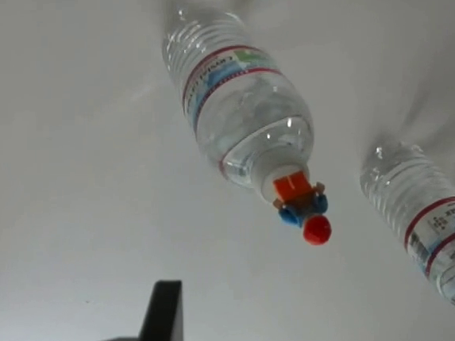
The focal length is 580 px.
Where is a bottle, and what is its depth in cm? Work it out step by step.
Pixel: (243, 104)
Edges: (208, 160), (296, 91)
Apparent size = sqrt((296 - 208)^2 + (160 - 91)^2) = 112 px
Physical size ≈ 6.4 cm
Distance = focal length * physical size / apparent size = 580 * 6.4 / 112 = 33.1 cm
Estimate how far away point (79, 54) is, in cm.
41.7
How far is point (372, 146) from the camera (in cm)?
51.8
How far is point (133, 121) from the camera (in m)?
0.457
